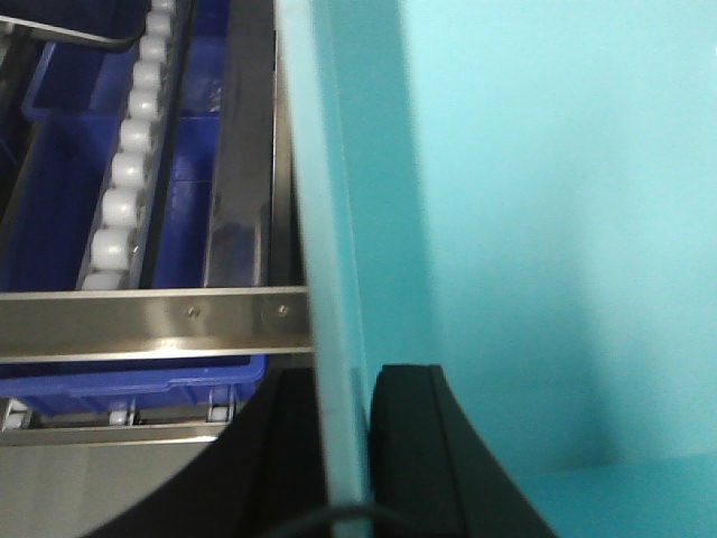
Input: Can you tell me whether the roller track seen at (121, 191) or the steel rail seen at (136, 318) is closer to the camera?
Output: the steel rail
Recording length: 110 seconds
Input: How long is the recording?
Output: 110 seconds
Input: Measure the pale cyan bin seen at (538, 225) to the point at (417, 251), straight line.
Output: about 46 mm
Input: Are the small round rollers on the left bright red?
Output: No, they are white.
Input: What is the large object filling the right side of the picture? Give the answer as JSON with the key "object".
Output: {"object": "pale cyan bin"}
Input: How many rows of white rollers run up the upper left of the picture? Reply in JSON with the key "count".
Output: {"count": 1}
